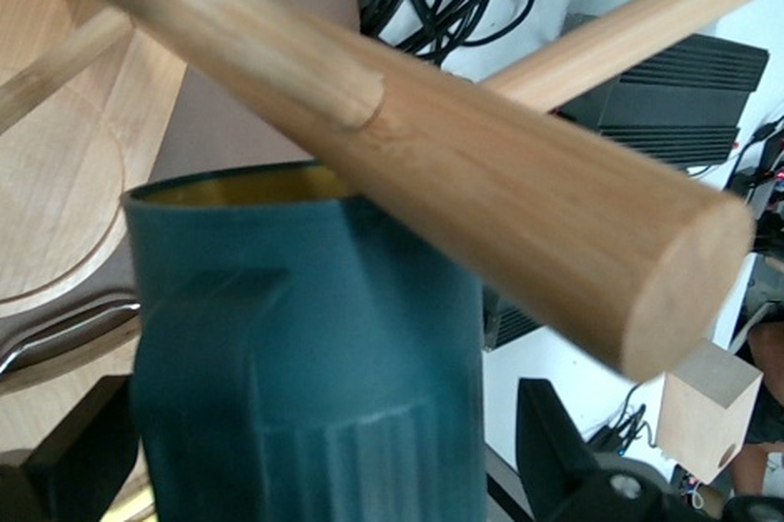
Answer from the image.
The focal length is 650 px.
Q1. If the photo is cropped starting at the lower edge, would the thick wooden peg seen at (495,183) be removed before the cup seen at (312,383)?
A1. no

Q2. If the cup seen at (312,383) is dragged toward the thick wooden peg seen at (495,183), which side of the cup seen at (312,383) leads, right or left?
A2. right

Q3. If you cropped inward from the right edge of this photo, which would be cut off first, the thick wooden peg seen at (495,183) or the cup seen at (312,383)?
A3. the thick wooden peg

